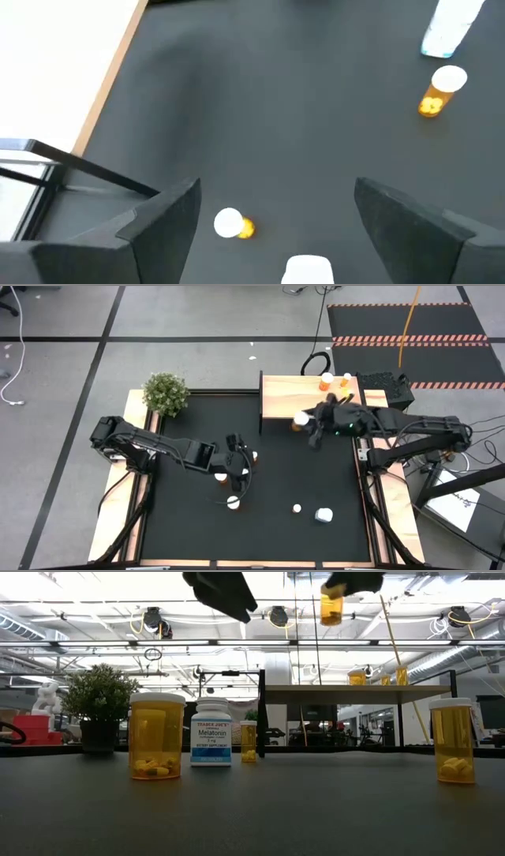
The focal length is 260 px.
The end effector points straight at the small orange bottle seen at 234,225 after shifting 3.0 cm left and 10.2 cm down.
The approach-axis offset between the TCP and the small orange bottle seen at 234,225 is 10.9 cm.
